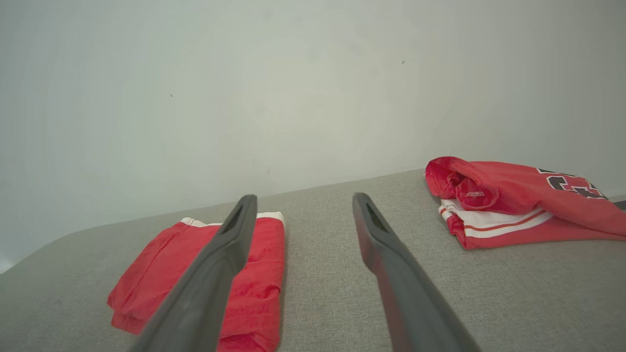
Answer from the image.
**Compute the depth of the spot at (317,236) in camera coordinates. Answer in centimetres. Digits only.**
32.8

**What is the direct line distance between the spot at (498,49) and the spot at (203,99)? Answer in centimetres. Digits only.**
72.1

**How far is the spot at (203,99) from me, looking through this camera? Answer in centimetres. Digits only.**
60.7

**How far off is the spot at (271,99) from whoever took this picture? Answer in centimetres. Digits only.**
60.2

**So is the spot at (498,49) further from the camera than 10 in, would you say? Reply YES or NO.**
YES

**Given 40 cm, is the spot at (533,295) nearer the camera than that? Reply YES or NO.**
YES

